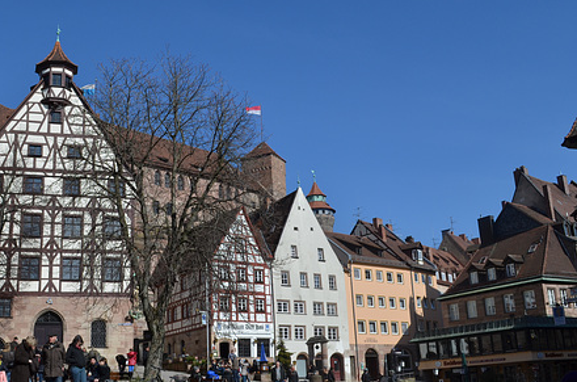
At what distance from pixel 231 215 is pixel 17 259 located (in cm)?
1815

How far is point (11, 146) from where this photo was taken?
40.6 m

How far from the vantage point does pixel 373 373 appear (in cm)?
5882

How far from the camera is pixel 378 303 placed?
60915mm

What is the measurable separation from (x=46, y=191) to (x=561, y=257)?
120 feet

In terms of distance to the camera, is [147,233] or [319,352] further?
[319,352]

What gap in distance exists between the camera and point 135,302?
42930 mm

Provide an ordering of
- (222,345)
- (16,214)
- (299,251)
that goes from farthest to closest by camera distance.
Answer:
(299,251)
(222,345)
(16,214)

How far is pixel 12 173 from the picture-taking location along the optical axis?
39.8 m

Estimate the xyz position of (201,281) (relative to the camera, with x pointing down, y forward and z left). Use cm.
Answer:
(362, 2804, 349)

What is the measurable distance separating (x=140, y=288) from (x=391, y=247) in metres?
46.7

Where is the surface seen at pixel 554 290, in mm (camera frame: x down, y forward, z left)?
(7012, 50812, -18595)

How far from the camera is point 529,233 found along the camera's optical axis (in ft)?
187

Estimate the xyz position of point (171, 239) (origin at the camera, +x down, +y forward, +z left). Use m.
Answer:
(1.73, 24.92, 4.18)

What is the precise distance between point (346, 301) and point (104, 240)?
36.3 m

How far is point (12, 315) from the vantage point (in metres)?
37.7

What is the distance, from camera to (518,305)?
51.6 metres

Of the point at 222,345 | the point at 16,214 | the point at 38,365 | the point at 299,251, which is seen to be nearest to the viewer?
the point at 38,365

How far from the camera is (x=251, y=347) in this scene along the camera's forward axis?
49.1 metres

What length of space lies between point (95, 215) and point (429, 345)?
3531cm

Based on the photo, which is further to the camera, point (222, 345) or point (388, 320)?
point (388, 320)

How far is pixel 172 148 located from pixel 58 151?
16.4 meters
